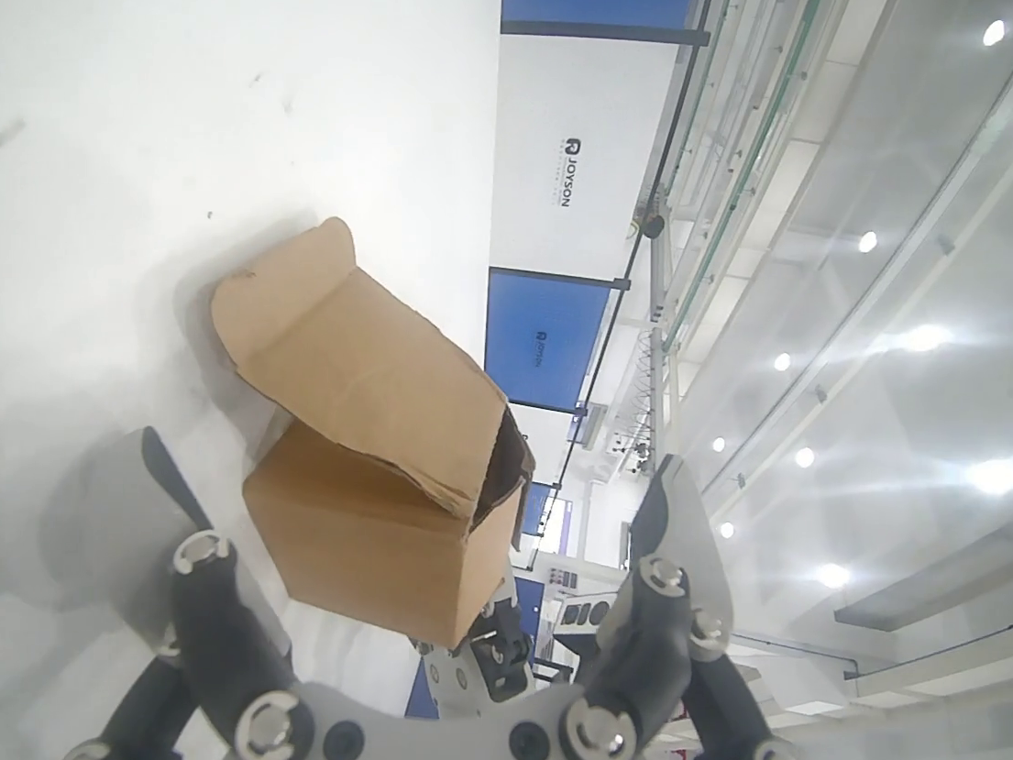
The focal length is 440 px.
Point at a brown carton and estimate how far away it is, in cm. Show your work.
Location: (389, 501)
Edges: (272, 249), (466, 631)
Size in the image = sqrt((466 - 272)^2 + (631 - 249)^2) = 428 px
True size: about 14.9 cm
Depth = focal length * true size / size in the image = 440 * 14.9 / 428 = 15.3 cm
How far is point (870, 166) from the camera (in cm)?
357.4
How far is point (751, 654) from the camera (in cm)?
522.7
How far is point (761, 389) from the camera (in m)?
5.14
